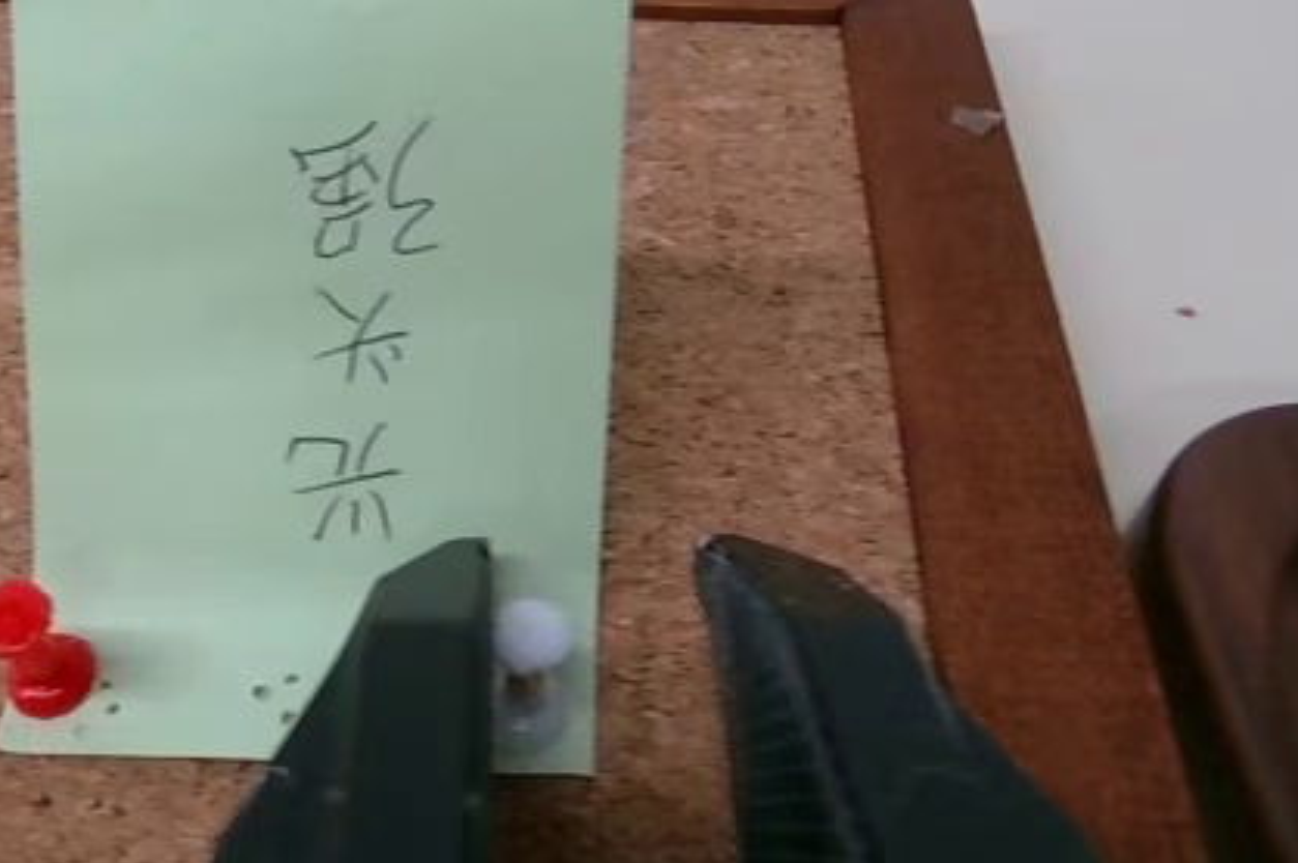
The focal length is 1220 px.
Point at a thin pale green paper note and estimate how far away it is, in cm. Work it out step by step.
Pixel: (324, 97)
Opposite edges: (26, 314), (609, 324)
Apparent size = √((609 − 26)² + (324 − 314)²) = 583 px
True size ≈ 4.9 cm
Depth = focal length × true size ÷ apparent size = 1220 × 4.9 ÷ 583 = 10.3 cm
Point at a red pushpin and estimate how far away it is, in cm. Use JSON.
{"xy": [48, 668], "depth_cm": 10.1}
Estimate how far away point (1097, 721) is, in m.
0.098
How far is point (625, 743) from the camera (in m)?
0.101
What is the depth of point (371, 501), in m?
0.106
